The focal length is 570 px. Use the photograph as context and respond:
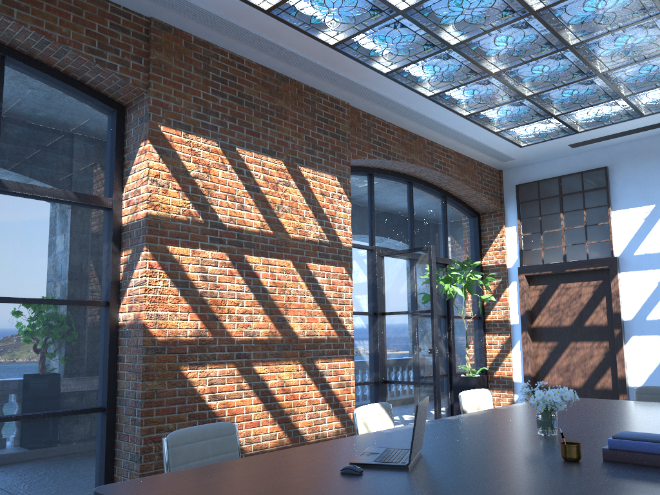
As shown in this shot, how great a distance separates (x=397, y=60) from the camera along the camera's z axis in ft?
17.9

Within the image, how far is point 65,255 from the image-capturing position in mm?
4429

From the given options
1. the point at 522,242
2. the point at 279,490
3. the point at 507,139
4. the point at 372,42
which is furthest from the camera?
the point at 522,242

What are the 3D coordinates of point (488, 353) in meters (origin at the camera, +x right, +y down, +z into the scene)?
(2.46, 1.29, 8.88)

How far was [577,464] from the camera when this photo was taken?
254cm

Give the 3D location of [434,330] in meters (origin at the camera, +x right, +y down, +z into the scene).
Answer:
(1.19, 0.69, 6.55)

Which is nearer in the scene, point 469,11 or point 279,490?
point 279,490

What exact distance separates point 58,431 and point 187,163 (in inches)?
90.9

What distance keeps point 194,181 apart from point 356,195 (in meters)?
2.71

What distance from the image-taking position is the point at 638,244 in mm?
7583

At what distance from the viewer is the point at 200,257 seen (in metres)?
4.76

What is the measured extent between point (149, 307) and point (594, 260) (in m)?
6.14

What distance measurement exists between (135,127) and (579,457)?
3.97m

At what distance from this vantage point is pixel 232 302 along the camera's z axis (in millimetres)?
4956

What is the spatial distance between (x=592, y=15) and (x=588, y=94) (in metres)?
1.68

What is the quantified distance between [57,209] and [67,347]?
1072 millimetres

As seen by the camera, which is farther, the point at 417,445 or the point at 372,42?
the point at 372,42

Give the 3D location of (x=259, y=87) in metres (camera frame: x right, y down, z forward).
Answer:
(-0.67, -1.73, 5.42)

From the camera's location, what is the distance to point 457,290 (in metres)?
7.41

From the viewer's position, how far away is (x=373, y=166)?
283 inches

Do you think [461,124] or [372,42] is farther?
[461,124]

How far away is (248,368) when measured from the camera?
5014 mm

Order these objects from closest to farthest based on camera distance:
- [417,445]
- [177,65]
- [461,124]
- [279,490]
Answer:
1. [279,490]
2. [417,445]
3. [177,65]
4. [461,124]
